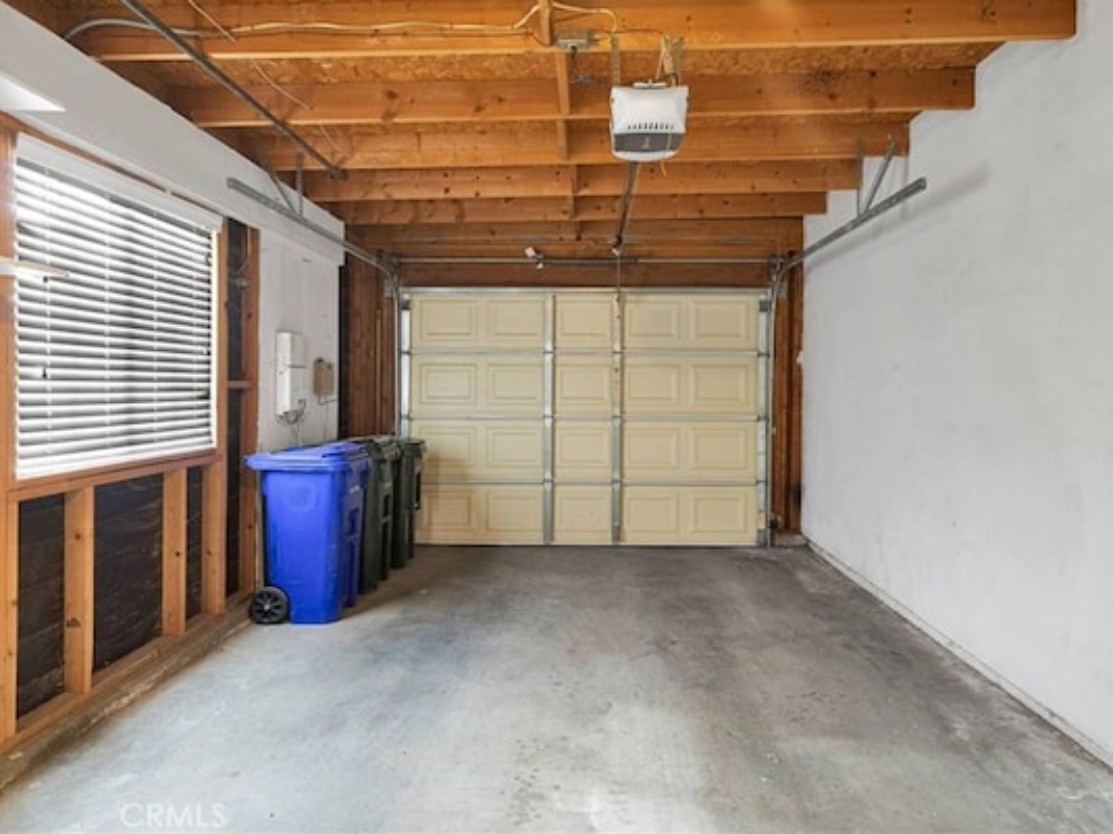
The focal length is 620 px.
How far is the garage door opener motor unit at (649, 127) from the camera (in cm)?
235.0
